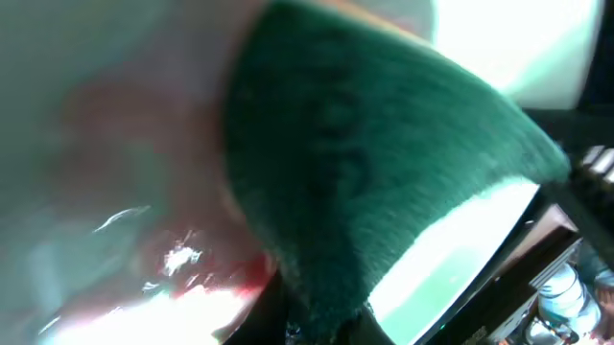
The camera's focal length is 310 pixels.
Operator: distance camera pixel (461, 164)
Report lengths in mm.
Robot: Approx. 94 millimeters
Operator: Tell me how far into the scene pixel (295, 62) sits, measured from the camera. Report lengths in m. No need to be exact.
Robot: Approx. 0.08 meters
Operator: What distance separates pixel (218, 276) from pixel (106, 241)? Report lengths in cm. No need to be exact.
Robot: Approx. 3 centimeters
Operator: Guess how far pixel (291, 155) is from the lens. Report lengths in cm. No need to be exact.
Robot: Approx. 9 centimeters
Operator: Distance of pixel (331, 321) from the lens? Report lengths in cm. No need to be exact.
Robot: Approx. 7 centimeters
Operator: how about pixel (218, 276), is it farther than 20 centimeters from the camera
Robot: No
